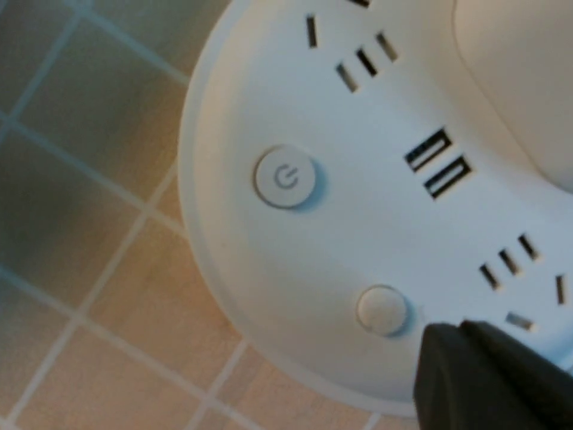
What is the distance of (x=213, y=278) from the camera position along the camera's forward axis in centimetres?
13.7

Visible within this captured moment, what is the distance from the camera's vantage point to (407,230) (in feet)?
0.456

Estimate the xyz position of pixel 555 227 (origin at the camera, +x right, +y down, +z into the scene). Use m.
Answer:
(0.068, 0.003, 0.144)

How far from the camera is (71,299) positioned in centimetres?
15.9

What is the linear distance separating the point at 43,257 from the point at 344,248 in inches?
3.52

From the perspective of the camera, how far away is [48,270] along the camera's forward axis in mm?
158

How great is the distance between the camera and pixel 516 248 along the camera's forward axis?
0.470ft

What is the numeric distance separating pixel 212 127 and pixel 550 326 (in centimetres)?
10.1

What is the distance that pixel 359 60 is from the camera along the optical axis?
5.38 inches

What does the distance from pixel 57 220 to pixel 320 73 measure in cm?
8.8

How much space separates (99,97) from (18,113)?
24 millimetres

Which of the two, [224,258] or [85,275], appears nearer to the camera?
[224,258]

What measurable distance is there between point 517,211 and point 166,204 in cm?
9.7

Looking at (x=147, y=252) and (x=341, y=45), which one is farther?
(x=147, y=252)

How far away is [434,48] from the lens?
0.455 ft

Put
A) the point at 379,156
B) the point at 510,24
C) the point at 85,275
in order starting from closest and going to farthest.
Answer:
1. the point at 510,24
2. the point at 379,156
3. the point at 85,275

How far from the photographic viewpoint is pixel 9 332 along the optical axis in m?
0.157

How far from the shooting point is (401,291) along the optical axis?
0.457ft

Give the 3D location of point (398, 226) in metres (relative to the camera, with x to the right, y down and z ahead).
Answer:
(0.028, 0.003, 0.139)

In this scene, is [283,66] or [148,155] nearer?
[283,66]

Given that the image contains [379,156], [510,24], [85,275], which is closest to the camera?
[510,24]

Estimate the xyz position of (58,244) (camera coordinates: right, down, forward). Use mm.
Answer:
(-68, 9, 158)
